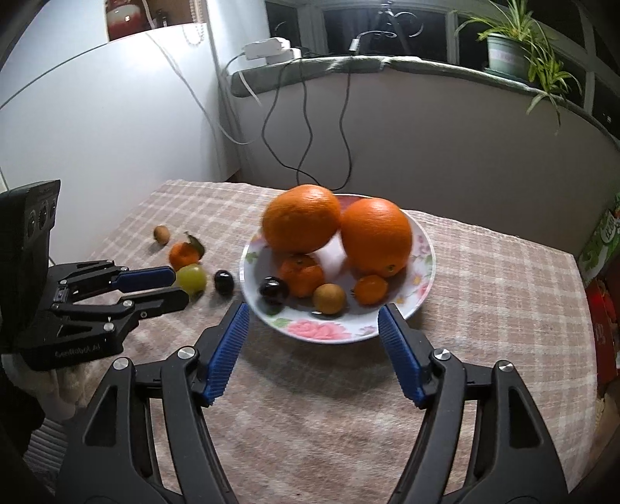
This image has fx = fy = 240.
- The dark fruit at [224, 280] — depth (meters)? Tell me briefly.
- The depth is 0.222 m.
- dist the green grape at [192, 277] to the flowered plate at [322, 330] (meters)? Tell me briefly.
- Roughly 0.145 m in a straight line.
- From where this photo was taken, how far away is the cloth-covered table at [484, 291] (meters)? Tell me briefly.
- The depth is 0.192 m.
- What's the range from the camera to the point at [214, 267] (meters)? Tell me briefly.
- Somewhere near 0.262 m.
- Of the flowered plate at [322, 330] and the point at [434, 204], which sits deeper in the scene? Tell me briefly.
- That's the point at [434, 204].
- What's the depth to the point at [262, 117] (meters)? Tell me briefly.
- Depth: 0.574 m.
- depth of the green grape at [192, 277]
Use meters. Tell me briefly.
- 0.223 m, roughly.
